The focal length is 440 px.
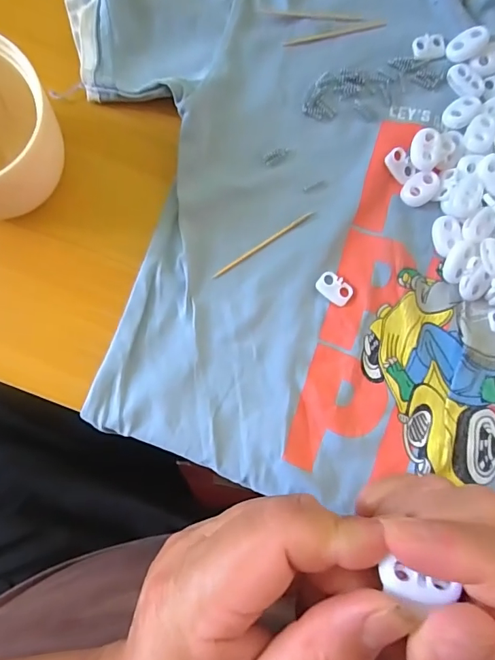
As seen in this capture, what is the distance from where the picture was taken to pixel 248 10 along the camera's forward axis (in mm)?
236

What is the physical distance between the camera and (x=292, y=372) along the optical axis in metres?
0.217

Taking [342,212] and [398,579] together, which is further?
[342,212]

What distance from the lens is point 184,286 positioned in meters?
0.217

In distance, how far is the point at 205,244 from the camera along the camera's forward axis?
21.8 centimetres

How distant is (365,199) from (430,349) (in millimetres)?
85

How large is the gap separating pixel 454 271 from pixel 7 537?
311mm

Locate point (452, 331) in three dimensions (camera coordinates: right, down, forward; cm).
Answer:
(10.6, 0.1, 22.9)

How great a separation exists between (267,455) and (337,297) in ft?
0.280

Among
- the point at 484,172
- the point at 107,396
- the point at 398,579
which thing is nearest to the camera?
the point at 398,579

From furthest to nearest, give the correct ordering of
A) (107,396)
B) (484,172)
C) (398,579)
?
1. (484,172)
2. (107,396)
3. (398,579)

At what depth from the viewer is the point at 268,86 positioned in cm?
23.3

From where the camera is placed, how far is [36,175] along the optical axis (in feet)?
0.599

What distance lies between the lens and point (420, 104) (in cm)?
24.3

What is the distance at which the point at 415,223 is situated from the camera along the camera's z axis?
23.5cm

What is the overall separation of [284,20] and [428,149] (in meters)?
0.104

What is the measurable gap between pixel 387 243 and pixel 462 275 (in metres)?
0.042

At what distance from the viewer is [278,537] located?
0.123 m

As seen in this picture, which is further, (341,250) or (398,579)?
(341,250)

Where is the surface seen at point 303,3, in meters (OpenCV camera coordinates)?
(0.030, -0.177, 0.240)

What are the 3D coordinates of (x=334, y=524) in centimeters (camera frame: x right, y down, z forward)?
(2.5, 5.6, 12.8)

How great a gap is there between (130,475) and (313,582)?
183 mm

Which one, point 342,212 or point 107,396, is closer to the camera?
point 107,396
